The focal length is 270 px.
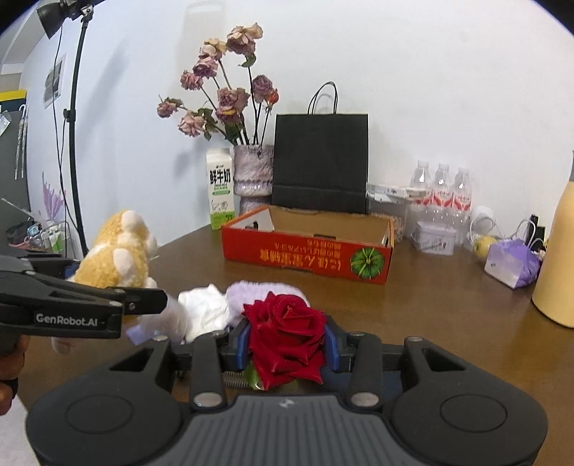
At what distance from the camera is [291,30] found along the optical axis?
2.013ft

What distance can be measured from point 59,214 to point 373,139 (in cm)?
196.3

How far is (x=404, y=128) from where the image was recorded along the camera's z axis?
635 mm

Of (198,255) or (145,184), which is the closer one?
(198,255)

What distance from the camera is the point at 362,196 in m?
0.633

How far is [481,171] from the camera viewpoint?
1.933ft

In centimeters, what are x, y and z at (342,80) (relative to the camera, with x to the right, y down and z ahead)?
(16.0, -52.1, 64.0)

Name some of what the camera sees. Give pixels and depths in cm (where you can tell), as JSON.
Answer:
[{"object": "tin", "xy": [432, 238], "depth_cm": 58.6}, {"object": "box", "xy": [305, 251], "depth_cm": 47.2}, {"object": "jug", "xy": [556, 258]}, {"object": "rose", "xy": [287, 333], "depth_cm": 11.8}]

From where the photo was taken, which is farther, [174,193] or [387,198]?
[174,193]

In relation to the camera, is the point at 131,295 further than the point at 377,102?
No

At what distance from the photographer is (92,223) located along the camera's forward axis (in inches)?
49.50

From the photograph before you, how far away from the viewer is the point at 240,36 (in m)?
0.401

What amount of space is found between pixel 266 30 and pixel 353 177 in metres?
0.599

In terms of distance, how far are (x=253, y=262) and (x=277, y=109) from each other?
0.518 m

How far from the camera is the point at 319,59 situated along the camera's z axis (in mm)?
633

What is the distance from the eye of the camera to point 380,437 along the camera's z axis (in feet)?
0.140

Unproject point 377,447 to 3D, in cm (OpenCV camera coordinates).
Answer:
(1.7, 3.7, 4.0)

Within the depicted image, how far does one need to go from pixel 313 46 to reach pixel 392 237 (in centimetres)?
63.4
